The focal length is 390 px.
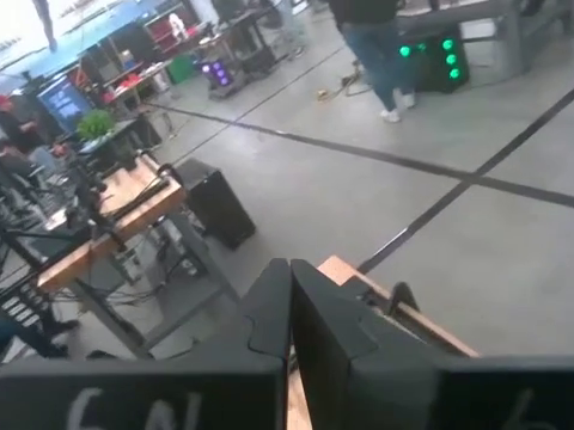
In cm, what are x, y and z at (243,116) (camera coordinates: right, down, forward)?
(-59.5, -132.4, 521.4)

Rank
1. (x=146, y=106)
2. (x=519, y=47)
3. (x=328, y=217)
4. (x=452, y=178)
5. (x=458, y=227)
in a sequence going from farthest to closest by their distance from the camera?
1. (x=146, y=106)
2. (x=519, y=47)
3. (x=328, y=217)
4. (x=452, y=178)
5. (x=458, y=227)

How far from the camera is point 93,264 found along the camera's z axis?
1.778 m

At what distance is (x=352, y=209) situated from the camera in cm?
261.4

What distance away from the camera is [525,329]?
1540mm

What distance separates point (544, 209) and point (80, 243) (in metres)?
2.247

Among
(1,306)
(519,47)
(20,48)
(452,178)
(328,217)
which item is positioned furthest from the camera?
(20,48)

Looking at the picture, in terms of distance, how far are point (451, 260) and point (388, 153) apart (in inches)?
48.72

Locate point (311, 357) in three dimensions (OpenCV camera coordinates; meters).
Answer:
(0.005, 0.031, 0.085)

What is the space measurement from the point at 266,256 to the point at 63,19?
456.4 cm

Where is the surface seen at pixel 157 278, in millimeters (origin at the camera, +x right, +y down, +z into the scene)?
(-868, 427, 2547)

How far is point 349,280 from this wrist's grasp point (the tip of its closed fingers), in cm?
76.2

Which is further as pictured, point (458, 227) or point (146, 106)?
point (146, 106)

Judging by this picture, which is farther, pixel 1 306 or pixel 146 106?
pixel 146 106

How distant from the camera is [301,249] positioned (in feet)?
8.259

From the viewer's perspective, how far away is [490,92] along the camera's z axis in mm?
3059

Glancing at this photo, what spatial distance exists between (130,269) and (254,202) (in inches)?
44.06

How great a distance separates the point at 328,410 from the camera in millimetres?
76

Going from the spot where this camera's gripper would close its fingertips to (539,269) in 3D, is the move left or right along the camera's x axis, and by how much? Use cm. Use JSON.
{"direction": "right", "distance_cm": 106.3}

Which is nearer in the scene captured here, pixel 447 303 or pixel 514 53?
pixel 447 303

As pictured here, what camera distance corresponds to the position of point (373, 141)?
3.238m

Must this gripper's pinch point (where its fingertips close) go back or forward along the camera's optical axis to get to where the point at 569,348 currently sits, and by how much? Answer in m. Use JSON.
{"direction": "forward", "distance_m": 1.315}

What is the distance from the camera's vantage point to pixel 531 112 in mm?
2625

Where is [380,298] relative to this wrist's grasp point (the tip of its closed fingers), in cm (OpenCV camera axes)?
(18.1, 14.6, 67.5)

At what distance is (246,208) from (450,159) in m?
1.573

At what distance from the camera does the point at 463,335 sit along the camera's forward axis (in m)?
1.624

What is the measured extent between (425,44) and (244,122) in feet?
8.095
